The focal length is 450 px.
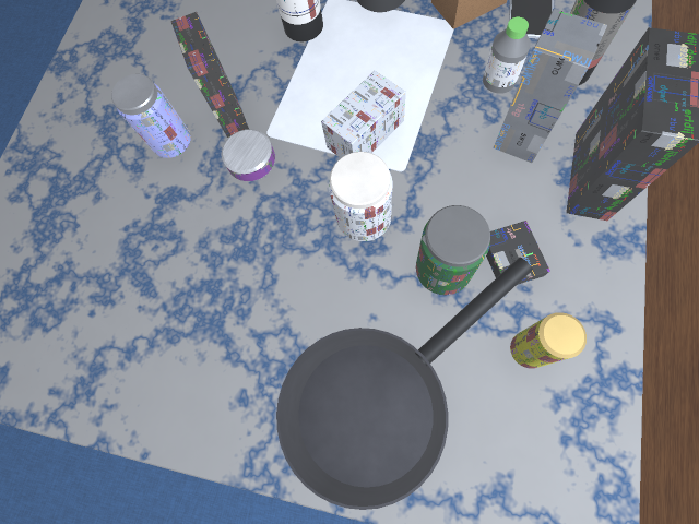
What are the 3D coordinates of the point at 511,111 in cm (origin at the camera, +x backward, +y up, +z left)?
(-65.1, 21.9, -23.6)

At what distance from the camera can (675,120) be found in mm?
495

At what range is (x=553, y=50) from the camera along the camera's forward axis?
539 mm

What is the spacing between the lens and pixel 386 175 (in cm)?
59.7

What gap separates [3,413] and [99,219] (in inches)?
12.76

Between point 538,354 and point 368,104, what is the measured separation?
439 millimetres

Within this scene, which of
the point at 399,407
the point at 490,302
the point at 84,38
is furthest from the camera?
the point at 84,38

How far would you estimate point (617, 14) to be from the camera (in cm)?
63.2

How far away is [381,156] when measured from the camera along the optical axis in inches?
29.68

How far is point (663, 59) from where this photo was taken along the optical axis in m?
0.521

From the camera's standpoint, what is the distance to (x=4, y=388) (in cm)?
67.9

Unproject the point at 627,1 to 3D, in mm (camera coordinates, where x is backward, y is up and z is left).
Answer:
(-613, 357, -381)

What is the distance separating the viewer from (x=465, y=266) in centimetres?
55.1

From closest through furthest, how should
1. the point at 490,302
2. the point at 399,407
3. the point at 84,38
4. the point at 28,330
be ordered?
the point at 490,302 < the point at 399,407 < the point at 28,330 < the point at 84,38

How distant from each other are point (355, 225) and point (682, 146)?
0.399 meters

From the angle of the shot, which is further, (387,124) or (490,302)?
(387,124)

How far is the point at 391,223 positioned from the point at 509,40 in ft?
1.090

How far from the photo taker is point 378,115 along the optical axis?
0.691 m

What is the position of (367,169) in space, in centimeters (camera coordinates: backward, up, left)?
(-60.2, 12.4, -2.4)

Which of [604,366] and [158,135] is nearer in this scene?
[604,366]

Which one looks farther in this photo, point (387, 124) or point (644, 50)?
point (387, 124)

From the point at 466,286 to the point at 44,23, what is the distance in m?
2.053

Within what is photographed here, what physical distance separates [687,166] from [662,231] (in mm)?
128
